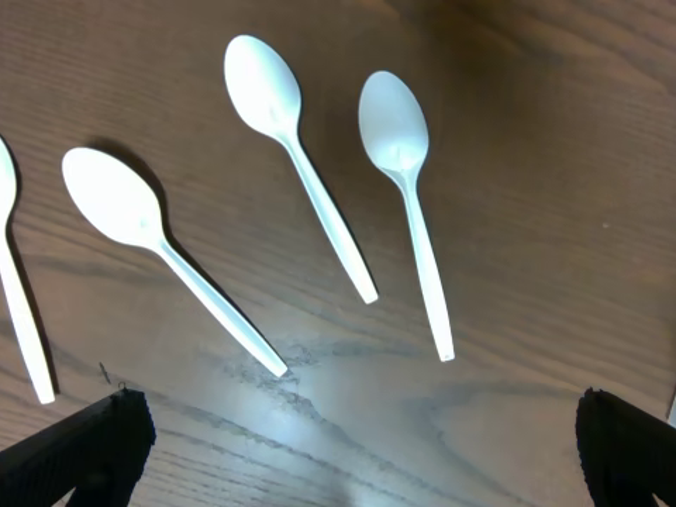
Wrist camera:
### How far away does the spot at pixel (282, 476) sit from the point where this was shot? Reply in plain English.
I'd estimate 0.271 meters.

### How far is the spot at pixel (159, 30) to the brown wood worktop near (566, 168)? Reply in plain English.
approx 0.246 meters

### Work out how far the spot at pixel (124, 238) is from the spot at pixel (40, 152). Reply in plain English.
0.071 meters

### Let me know the depth of the spot at pixel (249, 386). Reply in plain English.
It's about 0.269 meters away.

### From the camera, how far is the spot at pixel (40, 152)? Reply in plain English.
It's about 0.269 meters away.

### Please report the distance between the lens and the brown wood worktop near (566, 168). Reply in plain English.
Roughly 0.256 meters from the viewpoint.

### Estimate the distance between the camera and the spot at pixel (410, 264). Reply in plain English.
It's about 0.262 meters away.

### What's the range from the camera to the spot at pixel (159, 30)? Reply in plain English.
Around 0.264 meters.

